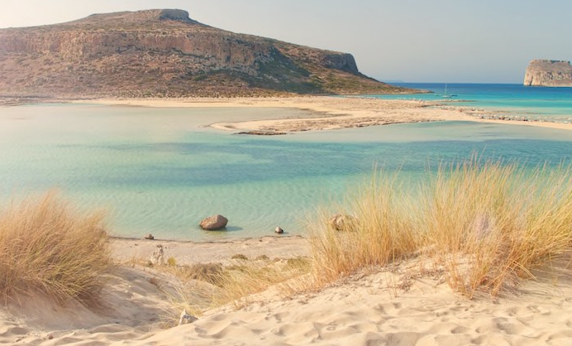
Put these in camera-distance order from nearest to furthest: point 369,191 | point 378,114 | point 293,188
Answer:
point 369,191
point 293,188
point 378,114

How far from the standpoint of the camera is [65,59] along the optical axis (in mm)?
60081

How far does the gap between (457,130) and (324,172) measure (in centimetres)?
1490

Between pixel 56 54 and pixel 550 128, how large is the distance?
5480 centimetres

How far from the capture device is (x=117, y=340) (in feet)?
12.9

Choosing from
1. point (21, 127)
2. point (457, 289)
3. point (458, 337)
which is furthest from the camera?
point (21, 127)

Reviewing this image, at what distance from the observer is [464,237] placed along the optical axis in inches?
191

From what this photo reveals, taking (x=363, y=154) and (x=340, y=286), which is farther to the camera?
(x=363, y=154)

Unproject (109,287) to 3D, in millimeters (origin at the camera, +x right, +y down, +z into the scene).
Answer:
(-1998, 1295, 5713)

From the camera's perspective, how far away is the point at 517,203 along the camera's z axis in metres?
4.97

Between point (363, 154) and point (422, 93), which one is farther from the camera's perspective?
point (422, 93)

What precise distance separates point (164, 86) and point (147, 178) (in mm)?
44441

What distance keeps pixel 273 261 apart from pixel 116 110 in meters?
32.7

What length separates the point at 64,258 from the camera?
492 centimetres

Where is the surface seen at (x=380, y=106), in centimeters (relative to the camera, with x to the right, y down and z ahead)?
(774, -552, 4345)

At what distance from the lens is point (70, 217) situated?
552 cm

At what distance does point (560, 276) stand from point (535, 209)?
751 mm

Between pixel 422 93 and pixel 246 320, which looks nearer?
pixel 246 320

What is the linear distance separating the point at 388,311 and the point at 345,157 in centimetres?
1376

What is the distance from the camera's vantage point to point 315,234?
208 inches

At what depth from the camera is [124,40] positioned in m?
64.5

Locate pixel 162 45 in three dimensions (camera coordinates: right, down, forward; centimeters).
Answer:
(-1622, -1677, 6611)

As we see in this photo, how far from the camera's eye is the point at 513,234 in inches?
180
